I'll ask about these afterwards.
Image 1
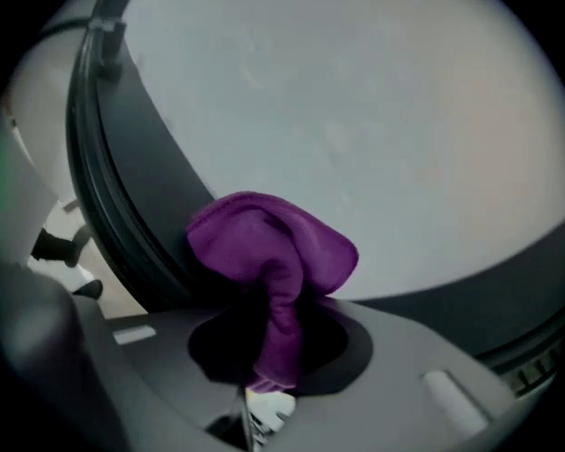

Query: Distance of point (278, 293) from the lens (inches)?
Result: 3in
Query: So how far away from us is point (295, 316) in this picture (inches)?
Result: 3in
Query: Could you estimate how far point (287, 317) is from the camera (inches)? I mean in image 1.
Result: 3in
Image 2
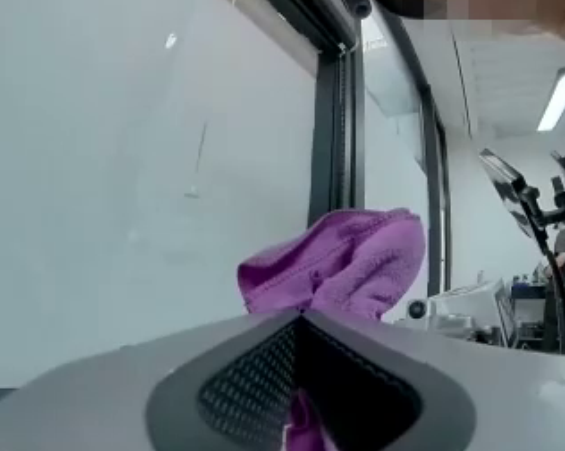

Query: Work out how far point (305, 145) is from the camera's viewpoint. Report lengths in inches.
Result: 25in
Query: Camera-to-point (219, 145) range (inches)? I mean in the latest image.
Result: 17in
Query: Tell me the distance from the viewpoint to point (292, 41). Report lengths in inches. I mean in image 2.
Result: 23in
